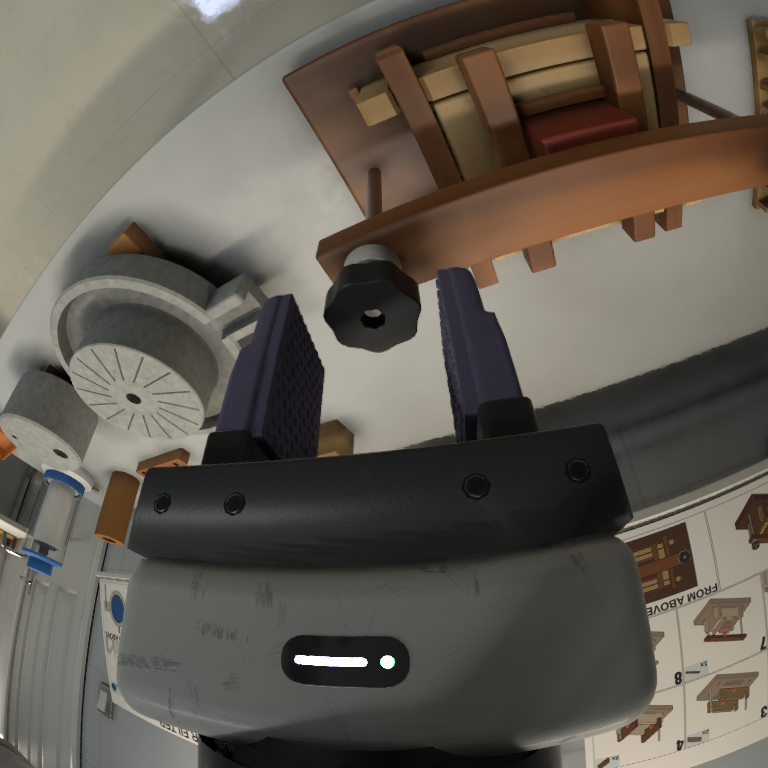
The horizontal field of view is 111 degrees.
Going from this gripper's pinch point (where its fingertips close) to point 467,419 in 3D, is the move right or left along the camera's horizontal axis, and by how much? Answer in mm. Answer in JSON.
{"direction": "right", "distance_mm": 21}

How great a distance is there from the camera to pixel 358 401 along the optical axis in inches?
17.15

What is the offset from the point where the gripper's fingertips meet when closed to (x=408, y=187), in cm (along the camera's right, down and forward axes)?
(1.8, -10.3, 9.5)

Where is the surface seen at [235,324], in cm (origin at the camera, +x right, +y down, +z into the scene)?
(-11.3, -4.5, 28.5)

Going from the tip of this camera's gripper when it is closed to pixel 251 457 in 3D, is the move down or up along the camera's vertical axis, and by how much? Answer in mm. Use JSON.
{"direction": "down", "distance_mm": 36}

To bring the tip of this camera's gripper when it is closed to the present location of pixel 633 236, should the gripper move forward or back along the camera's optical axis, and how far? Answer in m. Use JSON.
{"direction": "forward", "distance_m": 0.036}

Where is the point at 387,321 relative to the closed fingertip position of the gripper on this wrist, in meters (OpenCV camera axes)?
(0.004, -0.001, 0.000)

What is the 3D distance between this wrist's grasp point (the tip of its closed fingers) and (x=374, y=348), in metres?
0.012

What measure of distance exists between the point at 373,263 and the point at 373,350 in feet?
0.104

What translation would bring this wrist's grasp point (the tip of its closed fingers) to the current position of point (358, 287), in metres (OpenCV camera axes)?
(-0.005, -0.010, -0.011)

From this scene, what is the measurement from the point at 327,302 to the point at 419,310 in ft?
0.099

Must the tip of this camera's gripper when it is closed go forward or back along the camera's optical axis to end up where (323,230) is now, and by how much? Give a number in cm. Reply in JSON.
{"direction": "forward", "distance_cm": 14.5}

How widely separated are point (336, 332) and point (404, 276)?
0.097ft

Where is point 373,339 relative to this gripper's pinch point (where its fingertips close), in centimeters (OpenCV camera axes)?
(0.0, 0.4, 0.6)

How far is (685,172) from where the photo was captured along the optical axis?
10.6 centimetres

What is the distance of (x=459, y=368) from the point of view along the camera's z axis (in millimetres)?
87

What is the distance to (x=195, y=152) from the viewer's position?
0.218 meters

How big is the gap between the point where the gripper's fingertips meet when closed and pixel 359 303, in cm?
1.0

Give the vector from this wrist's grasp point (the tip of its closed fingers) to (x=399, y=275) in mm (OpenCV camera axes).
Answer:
(8, -15, -6)

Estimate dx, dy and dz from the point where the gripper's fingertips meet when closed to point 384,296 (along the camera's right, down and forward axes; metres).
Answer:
(0.003, -0.008, -0.008)
